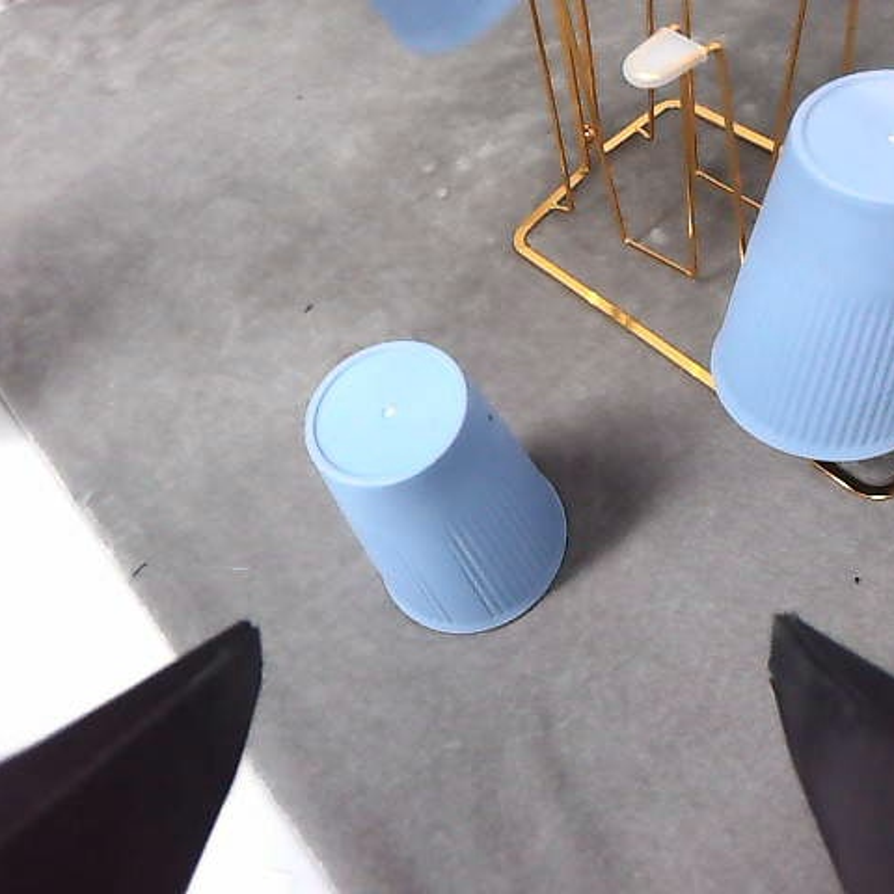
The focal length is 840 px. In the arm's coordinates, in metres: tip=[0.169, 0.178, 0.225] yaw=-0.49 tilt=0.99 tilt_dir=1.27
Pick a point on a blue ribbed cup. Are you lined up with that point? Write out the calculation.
Blue ribbed cup: pixel (855, 284)
Where the gripper would land if lowered straight down: (672, 857)
Offset right in the picture ≈ 0.074 m
Offset up in the picture ≈ 0.116 m
Picture right, in the arm's axes = (cos(yaw), sin(yaw)) = (cos(-0.49), sin(-0.49)) = (0.882, -0.471)
Picture up, in the arm's axes = (-sin(yaw), cos(yaw)) = (0.471, 0.882)
Move = offset right × picture right + offset up × picture up = 0.074 × (0.882, -0.471) + 0.116 × (0.471, 0.882) = (0.120, 0.067) m
New position = tip + move = (0.169, 0.178) + (0.120, 0.067) = (0.289, 0.245) m
Distance to move = √(0.120² + 0.067²) = 0.137 m
Lined up (within 0.02 m)? 0.137 ≥ 0.02, so no
